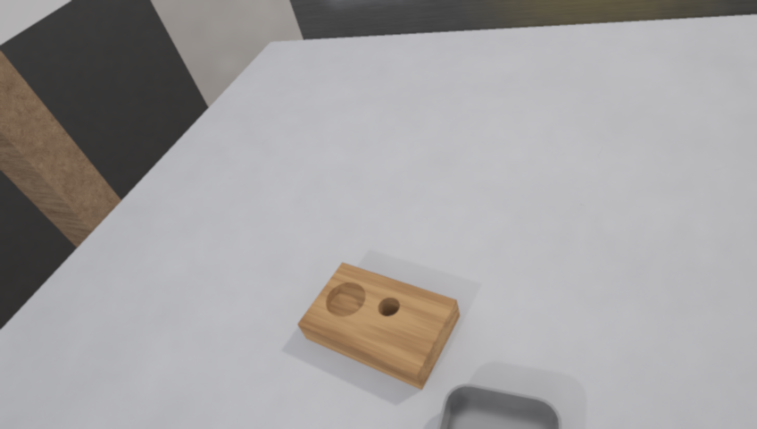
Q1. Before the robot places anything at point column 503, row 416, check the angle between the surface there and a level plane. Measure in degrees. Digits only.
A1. 0

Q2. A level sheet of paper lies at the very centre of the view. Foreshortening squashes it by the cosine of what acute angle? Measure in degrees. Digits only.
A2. 47

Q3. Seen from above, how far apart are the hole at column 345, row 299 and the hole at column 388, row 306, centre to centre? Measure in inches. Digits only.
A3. 1.2

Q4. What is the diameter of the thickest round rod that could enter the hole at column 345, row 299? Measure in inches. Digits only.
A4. 1.1

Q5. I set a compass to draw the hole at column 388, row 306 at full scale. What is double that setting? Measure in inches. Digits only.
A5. 0.6

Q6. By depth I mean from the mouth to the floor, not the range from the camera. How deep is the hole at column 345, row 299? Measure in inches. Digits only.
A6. 0.3

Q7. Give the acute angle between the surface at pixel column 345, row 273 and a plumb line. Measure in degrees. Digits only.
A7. 90

